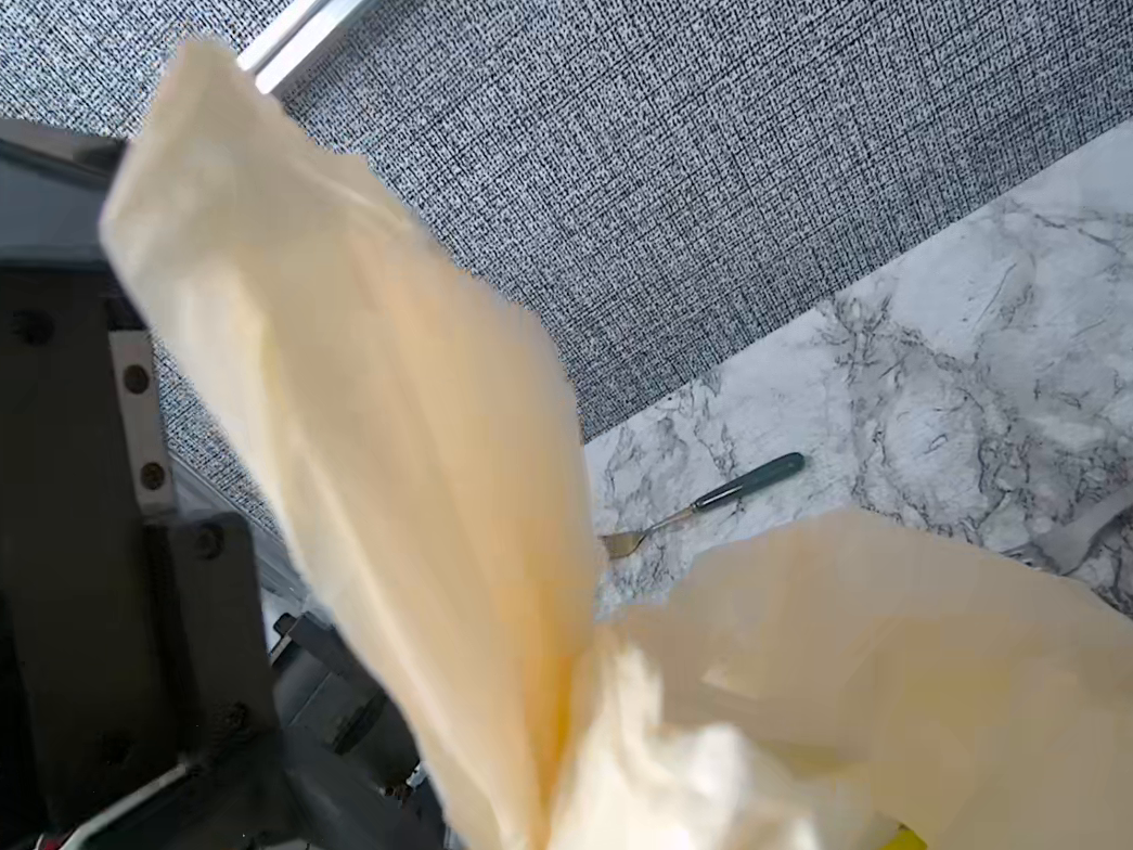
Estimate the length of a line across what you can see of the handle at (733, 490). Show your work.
Physical span ≈ 9.0 cm
Opposite edges: (692, 510), (803, 457)
Span in pixels = √((803 - 692)² + (510 - 457)²) = 123 px
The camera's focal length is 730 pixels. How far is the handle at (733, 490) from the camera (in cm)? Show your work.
Depth = focal length · physical span / span in pixels = 730 · 9.0 / 123 = 53.4 cm
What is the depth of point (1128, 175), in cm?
51.5
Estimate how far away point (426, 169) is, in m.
0.63
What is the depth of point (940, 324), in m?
0.53
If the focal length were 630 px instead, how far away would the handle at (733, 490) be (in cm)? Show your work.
Depth = focal length · physical span / span in pixels = 630 · 9.0 / 123 = 46.1 cm
